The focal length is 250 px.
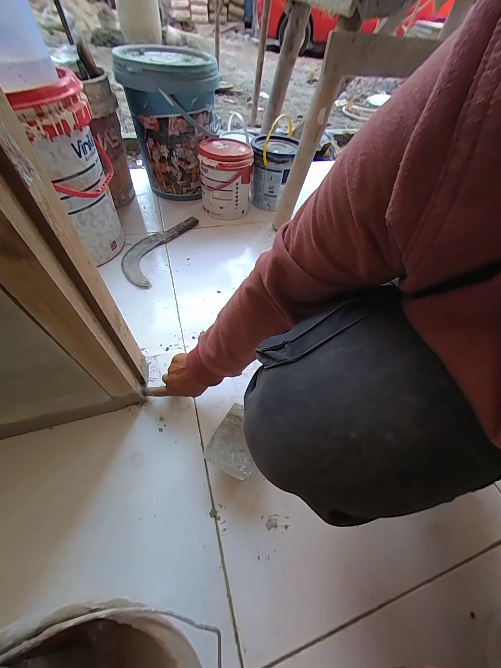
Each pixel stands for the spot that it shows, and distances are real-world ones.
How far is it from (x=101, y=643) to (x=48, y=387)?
30.1 centimetres

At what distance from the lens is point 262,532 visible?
15.57 inches

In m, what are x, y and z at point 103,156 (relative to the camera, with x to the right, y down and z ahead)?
(-0.392, -0.473, 0.668)

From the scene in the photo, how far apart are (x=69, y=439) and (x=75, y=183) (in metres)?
0.547

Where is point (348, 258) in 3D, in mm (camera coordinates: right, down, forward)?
(80, -62, 206)

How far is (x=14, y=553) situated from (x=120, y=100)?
1075 millimetres

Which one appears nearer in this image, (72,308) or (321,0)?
(72,308)

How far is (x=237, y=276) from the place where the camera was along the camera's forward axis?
750 millimetres

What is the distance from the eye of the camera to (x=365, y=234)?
0.174 metres

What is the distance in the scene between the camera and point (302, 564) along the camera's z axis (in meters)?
0.376

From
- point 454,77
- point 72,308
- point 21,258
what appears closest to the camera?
point 454,77

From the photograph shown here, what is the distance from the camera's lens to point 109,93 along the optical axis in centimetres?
68.7

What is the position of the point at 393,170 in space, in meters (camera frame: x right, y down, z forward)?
(0.082, -0.094, 0.144)

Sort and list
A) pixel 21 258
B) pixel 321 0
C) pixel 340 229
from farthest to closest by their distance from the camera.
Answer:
pixel 321 0 > pixel 21 258 > pixel 340 229

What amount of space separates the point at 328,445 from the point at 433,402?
77 millimetres

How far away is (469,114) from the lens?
106 mm

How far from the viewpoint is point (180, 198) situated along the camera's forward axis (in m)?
0.958

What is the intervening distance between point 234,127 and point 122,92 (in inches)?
50.85

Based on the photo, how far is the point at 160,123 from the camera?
2.523ft

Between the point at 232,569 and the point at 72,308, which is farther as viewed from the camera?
the point at 232,569

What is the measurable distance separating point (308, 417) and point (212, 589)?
1.236 feet

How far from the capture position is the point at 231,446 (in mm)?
426

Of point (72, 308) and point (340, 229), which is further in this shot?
point (72, 308)
